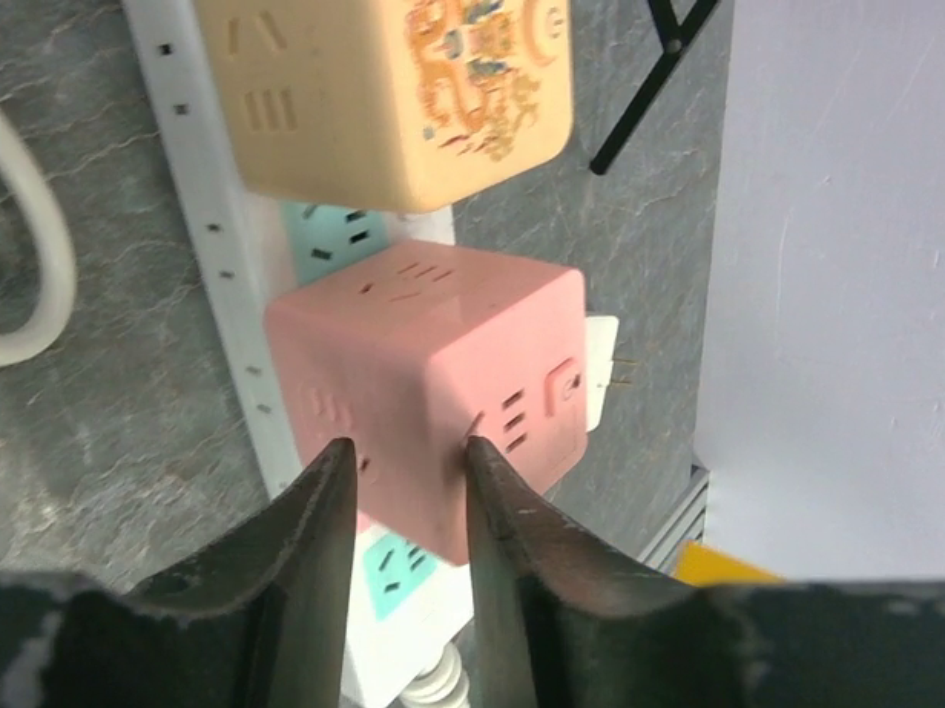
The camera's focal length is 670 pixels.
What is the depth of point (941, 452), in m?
0.483
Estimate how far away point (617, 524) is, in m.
0.479
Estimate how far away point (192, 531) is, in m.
0.206
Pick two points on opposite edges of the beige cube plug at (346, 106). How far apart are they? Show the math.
True span ≈ 7.6 cm
Edges: (223, 106), (571, 106)
Span in pixels = 571 − 223 = 348 px
